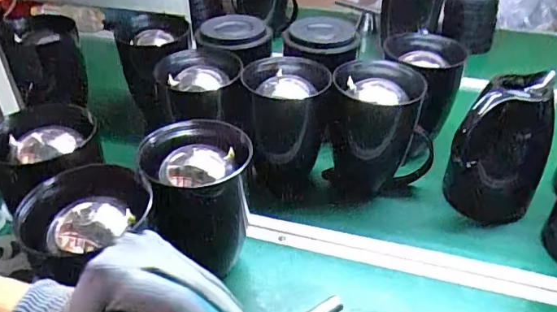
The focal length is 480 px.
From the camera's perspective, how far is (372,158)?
76.3 cm

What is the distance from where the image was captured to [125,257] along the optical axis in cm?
24.9

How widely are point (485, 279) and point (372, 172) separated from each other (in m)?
0.233

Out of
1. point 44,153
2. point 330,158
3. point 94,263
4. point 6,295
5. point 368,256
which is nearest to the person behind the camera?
point 94,263

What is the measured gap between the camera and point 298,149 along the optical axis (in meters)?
0.745

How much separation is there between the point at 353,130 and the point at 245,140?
212 mm

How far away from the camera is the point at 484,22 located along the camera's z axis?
1187 mm

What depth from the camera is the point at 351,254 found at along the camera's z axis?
67.1 centimetres

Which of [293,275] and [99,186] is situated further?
[293,275]

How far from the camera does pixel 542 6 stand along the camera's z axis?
152.8 cm

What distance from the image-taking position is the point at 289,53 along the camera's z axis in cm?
76.8

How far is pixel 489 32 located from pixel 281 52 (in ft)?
2.254

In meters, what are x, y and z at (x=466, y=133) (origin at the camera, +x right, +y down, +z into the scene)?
(0.260, -0.031, 0.663)

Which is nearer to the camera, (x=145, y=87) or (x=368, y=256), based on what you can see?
(x=368, y=256)

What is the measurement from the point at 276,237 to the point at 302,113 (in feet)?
0.597

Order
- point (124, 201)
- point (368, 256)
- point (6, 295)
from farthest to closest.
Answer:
point (368, 256), point (124, 201), point (6, 295)

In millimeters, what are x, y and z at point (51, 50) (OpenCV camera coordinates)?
(-406, -189, 848)

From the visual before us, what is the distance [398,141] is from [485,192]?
0.496 feet

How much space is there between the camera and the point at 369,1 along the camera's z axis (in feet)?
6.657

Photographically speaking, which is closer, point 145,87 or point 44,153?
point 44,153

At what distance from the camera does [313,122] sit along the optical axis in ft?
2.312

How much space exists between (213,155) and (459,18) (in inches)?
34.72

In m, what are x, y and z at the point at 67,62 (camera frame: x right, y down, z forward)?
(-0.377, -0.166, 0.844)
